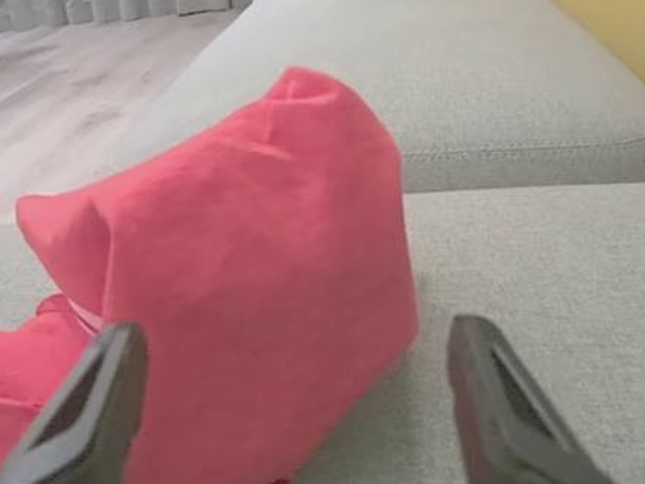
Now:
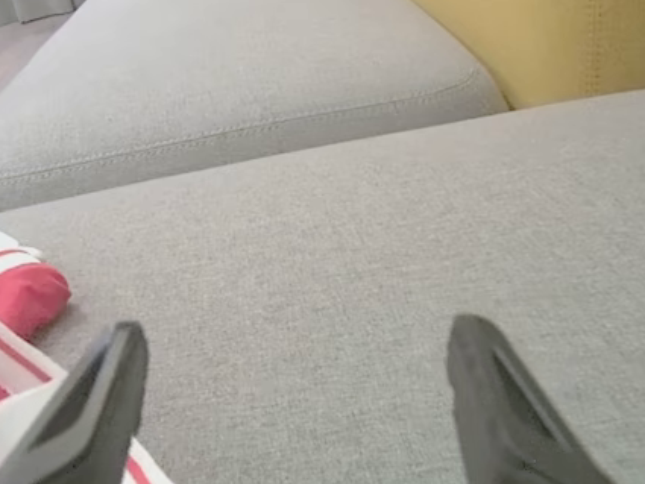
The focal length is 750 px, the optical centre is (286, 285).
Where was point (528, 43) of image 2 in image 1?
out of view
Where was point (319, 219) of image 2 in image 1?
[517, 274]
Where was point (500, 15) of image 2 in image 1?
out of view
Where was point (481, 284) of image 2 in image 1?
out of view
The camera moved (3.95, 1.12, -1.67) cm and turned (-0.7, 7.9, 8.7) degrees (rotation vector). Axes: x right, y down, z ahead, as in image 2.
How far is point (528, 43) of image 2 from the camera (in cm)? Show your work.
In image 1: out of view, so can't triangulate
Estimated depth ≈ 67.0 cm
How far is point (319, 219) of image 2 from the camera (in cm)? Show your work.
In image 1: (517, 274)
Lens distortion: small
Without the rotation = (517, 274) rotated by (0.7, -7.9, -8.7) degrees = (403, 239)
Shift in x = 403 − 319 = 84 px
Pixels from centre = 403 − 286 = 117 px
Depth = (focal length × move right − pixels from centre × move ahead) / shift = (750 × 3.95 − 117 × (-1.67)) / 84 = (2962.5 − (-195.39)) / 84 = 3157.89 / 84 = 37.6 cm
